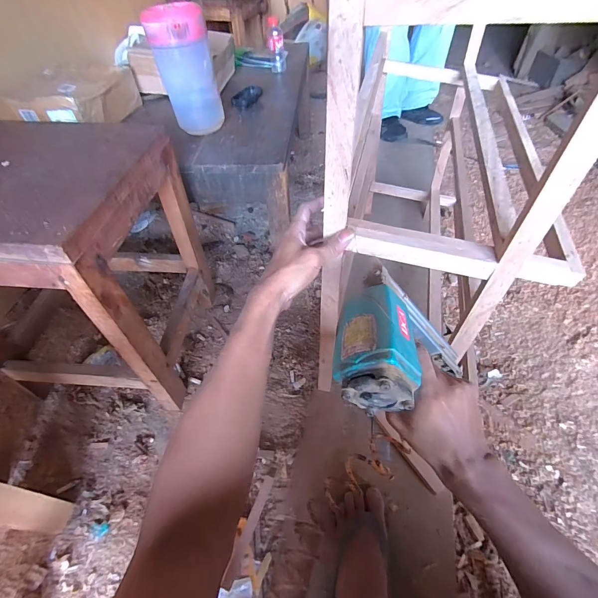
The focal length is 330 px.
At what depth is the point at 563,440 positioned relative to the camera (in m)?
0.666

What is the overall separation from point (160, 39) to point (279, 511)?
95.3 centimetres

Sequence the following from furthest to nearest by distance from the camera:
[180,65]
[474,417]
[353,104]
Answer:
[180,65], [474,417], [353,104]

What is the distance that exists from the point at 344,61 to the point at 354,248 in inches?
7.28

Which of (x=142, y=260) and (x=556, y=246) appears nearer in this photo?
(x=556, y=246)

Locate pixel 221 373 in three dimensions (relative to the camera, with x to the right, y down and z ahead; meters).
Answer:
(-0.071, 0.068, 0.300)

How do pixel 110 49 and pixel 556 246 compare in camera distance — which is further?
pixel 110 49

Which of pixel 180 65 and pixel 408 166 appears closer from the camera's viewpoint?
pixel 180 65

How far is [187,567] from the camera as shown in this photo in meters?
0.219

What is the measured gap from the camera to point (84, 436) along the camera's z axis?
2.293 ft

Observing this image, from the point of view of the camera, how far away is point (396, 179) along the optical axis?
4.181 ft

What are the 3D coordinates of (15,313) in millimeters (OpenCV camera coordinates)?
(-801, 40, 927)

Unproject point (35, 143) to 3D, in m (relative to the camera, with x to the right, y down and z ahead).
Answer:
(-0.448, -0.263, 0.557)

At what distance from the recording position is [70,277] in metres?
0.415

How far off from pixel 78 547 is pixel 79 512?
0.183 feet

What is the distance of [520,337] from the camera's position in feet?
2.674

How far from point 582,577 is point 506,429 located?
47.2 cm

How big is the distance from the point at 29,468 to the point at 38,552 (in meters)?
0.162

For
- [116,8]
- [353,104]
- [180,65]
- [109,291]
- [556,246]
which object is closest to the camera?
[353,104]

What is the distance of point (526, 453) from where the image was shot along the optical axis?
0.648 m

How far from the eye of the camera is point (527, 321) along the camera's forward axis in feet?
2.749

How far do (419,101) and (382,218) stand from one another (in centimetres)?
78.2

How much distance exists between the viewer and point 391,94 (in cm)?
141.2
